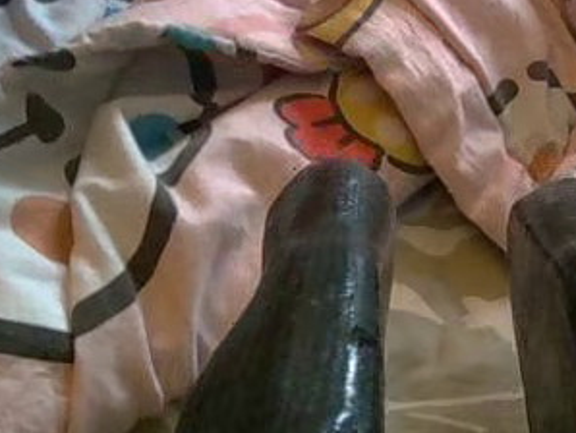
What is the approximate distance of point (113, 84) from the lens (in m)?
0.314

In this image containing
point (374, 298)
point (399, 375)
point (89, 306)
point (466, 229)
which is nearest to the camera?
point (374, 298)

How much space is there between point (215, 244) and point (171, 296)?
25 millimetres

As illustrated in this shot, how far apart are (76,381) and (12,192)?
0.073 m

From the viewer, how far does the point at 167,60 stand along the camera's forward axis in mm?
325

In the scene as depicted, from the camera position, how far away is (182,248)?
0.287m

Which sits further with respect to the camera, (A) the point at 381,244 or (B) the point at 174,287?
(B) the point at 174,287

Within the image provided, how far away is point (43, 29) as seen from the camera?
13.34 inches

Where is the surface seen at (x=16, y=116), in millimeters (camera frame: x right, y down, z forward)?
(-101, -38, 302)

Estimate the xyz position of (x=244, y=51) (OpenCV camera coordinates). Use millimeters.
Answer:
(-19, -70, 330)

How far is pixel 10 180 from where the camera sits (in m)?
0.291

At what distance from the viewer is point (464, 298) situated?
0.318m

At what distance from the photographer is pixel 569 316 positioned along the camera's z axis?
0.068m

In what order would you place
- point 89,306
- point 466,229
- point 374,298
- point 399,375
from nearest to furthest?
point 374,298
point 89,306
point 399,375
point 466,229

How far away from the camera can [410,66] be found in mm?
326

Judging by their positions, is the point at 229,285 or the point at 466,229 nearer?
the point at 229,285

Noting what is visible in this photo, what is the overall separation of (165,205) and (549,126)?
0.591 feet

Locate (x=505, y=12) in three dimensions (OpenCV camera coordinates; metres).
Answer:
(0.101, -0.096, 0.350)

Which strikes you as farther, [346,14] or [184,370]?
[346,14]

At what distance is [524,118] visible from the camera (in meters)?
0.347

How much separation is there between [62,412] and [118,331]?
3.0 cm

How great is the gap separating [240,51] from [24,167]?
0.097 meters

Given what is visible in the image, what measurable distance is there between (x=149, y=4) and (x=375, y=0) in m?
0.099
